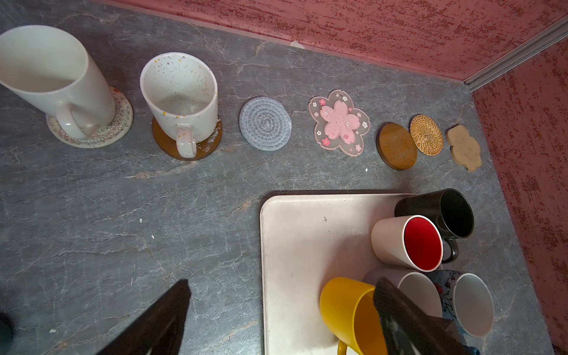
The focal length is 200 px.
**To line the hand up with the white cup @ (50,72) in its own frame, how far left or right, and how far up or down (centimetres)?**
To line the gripper up with the white cup @ (50,72) in its own frame, it should move 29.8 cm to the left and 8.4 cm up.

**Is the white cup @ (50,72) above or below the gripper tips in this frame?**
In the frame, the white cup @ (50,72) is above the gripper tips.

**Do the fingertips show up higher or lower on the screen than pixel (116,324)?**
The fingertips are higher in the picture.

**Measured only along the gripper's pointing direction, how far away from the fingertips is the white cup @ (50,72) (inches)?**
Approximately 8.8 in.

